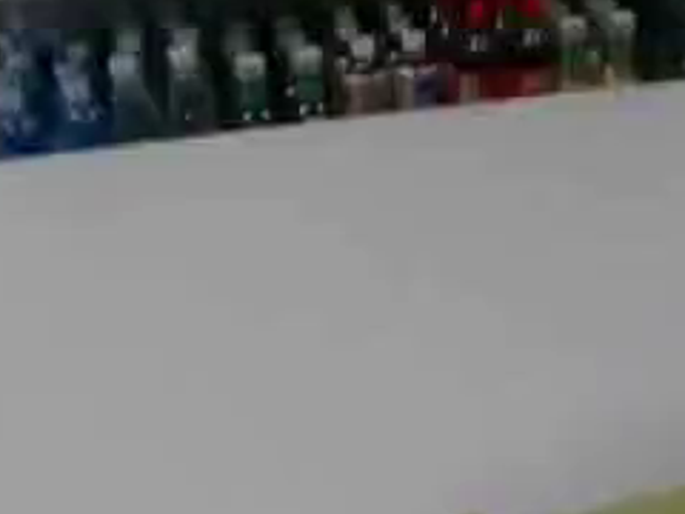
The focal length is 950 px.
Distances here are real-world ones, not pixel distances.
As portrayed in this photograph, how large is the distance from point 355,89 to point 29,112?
398 mm

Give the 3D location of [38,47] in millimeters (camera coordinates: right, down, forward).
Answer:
(-406, -279, 1332)

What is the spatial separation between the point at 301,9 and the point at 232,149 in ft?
3.027

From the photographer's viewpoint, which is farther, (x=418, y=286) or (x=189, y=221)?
(x=189, y=221)

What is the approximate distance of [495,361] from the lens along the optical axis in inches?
12.87

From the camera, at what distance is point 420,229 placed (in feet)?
1.334

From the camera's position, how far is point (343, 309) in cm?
36.2

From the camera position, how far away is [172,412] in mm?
319

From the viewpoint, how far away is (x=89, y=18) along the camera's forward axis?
1.348 meters

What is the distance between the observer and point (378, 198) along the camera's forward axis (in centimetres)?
43.4

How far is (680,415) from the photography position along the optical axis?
0.968 feet

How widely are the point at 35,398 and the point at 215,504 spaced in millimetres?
88

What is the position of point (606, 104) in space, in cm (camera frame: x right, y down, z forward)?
(14.3, -8.2, 50.7)

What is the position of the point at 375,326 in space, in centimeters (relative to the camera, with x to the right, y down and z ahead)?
(1.3, 2.6, 35.1)

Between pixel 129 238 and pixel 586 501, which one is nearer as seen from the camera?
pixel 586 501

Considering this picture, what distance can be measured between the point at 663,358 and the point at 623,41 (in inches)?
40.91

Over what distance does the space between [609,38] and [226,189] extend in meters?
0.955

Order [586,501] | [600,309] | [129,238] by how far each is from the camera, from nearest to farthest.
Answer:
[586,501], [600,309], [129,238]

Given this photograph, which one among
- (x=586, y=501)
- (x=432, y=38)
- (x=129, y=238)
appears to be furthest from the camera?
(x=432, y=38)

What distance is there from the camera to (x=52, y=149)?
120.9 centimetres

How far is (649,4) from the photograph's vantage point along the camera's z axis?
1.280 m

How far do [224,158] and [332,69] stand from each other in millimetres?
788
